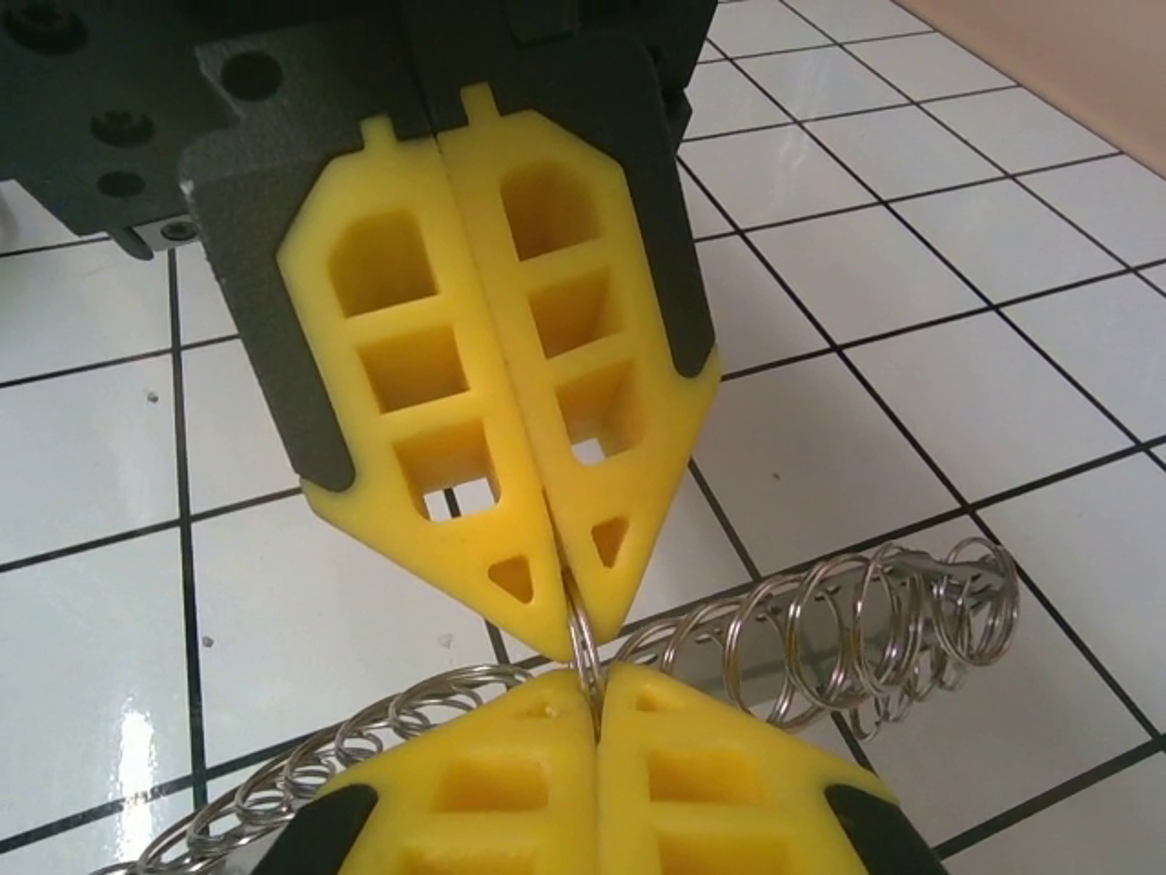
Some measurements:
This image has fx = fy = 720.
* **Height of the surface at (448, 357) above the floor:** 18.2 centimetres
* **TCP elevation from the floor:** 15.0 centimetres
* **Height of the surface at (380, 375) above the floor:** 18.1 centimetres
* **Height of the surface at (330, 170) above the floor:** 20.1 centimetres
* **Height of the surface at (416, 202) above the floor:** 19.8 centimetres
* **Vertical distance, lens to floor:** 24.4 centimetres
